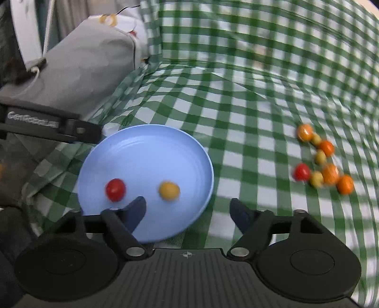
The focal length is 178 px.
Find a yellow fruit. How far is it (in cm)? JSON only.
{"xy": [168, 190], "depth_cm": 22.5}
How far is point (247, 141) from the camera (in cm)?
31.9
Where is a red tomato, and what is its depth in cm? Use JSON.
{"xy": [115, 189], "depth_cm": 21.9}
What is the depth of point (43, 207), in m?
0.205
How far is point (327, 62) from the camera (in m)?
0.386
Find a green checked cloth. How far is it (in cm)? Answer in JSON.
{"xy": [237, 107], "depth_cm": 38.2}
